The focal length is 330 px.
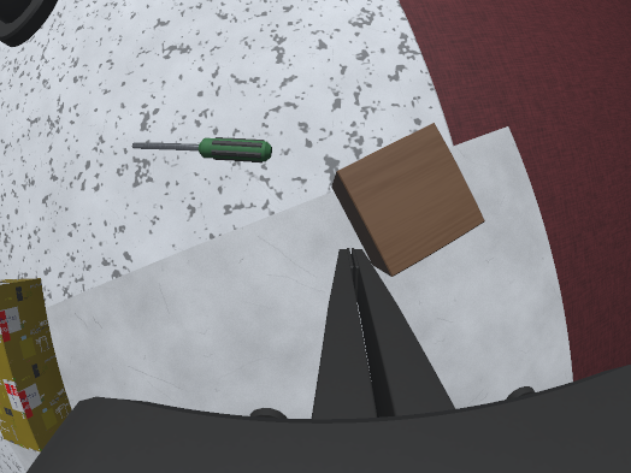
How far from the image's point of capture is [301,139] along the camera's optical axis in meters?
0.20

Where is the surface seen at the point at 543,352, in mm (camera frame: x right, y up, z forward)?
(175, -91, 202)

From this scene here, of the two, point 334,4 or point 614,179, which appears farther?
point 614,179

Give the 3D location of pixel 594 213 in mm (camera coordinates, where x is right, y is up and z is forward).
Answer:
(909, 60, 808)

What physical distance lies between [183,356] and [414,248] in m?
0.17

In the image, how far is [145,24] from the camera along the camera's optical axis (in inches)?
7.89

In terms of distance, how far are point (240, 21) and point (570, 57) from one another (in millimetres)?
1222

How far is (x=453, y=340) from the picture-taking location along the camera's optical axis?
0.663 ft

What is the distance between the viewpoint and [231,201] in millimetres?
203

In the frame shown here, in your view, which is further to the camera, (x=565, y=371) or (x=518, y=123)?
(x=518, y=123)

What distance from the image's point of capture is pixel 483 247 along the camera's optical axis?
0.659 ft

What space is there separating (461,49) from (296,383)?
3.232 feet

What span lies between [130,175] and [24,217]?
121mm

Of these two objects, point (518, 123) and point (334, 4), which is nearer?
point (334, 4)

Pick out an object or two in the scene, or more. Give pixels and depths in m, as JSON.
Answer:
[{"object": "block", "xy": [407, 200], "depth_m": 0.146}, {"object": "screwdriver", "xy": [220, 148], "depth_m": 0.189}, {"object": "box", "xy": [17, 359], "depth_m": 0.160}]

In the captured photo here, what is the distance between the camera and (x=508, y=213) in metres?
0.20

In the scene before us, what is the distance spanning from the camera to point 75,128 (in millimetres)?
202

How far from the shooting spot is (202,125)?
20.2cm
